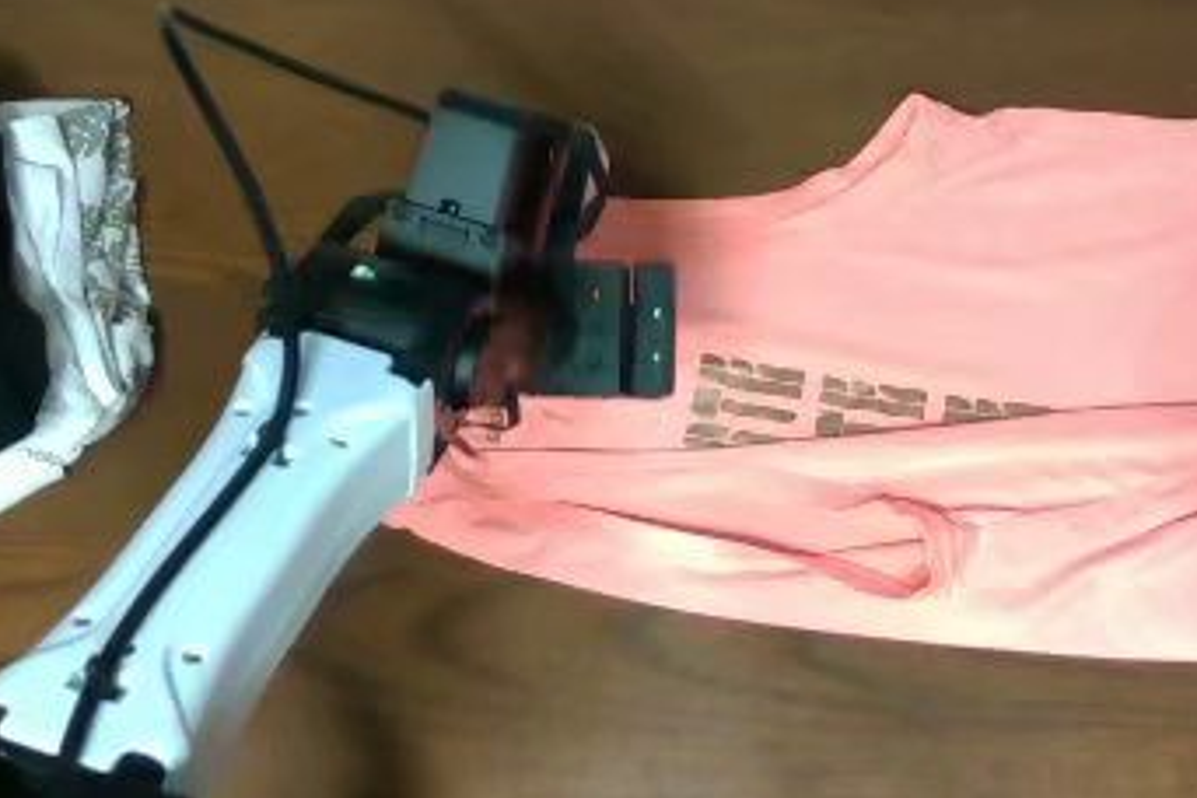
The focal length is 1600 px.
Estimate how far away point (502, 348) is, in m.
0.610
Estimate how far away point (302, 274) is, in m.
0.577
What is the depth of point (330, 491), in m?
0.515
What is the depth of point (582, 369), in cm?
74.6
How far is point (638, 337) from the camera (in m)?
0.760
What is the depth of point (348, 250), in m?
0.593
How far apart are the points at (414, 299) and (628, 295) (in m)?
0.182
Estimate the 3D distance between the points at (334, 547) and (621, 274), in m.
0.247
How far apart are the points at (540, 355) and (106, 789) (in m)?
0.322
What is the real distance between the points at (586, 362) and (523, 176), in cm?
12.7
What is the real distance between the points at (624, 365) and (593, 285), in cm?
4.0
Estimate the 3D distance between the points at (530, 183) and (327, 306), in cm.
11.5
